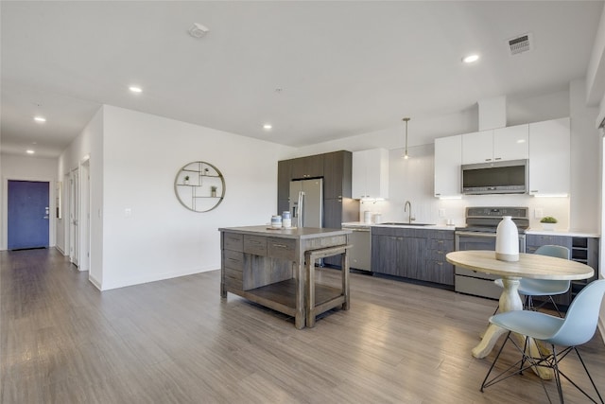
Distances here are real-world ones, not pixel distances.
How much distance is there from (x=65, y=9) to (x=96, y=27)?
23cm

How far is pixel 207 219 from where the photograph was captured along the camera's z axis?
5.25 m

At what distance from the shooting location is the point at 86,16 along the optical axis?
7.26ft

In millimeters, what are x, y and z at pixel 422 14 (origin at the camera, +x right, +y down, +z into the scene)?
(925, -1448, 2186)

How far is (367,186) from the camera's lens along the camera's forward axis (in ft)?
17.5

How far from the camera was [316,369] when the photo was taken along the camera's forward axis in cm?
209

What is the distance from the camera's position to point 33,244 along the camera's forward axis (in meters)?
8.07

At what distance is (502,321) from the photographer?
5.95ft

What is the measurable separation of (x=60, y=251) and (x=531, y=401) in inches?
386

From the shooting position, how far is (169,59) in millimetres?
2840

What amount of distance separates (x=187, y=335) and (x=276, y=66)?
281 cm

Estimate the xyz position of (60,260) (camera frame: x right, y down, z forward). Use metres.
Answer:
(-5.37, 1.30, 6.26)

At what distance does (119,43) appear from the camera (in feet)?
8.37

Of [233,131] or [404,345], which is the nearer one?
[404,345]

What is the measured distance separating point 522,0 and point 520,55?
885mm

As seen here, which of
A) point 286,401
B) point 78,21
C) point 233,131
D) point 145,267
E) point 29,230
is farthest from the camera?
point 29,230

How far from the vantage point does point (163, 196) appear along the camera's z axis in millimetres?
4660

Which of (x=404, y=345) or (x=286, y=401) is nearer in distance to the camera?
(x=286, y=401)

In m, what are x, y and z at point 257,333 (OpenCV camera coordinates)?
(-0.42, 1.24, 2.67)

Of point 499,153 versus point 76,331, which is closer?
point 76,331

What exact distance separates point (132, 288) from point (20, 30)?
10.5 ft

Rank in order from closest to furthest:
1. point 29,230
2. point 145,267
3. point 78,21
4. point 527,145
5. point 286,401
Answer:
point 286,401 → point 78,21 → point 527,145 → point 145,267 → point 29,230

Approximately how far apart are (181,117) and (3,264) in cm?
503
